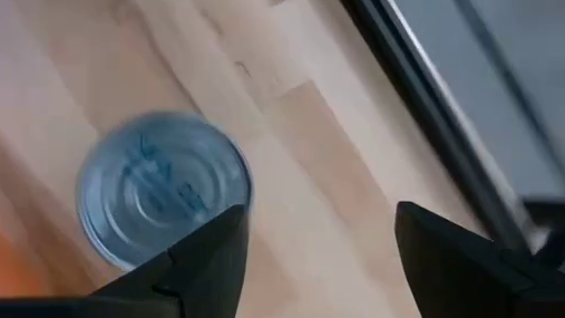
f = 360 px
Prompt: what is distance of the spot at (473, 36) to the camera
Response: about 134.8 cm

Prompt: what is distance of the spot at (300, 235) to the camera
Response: about 23.0 cm

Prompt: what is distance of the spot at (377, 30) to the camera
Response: about 25.4 cm

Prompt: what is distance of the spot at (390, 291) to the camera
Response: about 24.0 cm

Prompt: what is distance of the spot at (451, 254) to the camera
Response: about 7.4 cm

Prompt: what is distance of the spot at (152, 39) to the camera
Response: about 22.2 cm

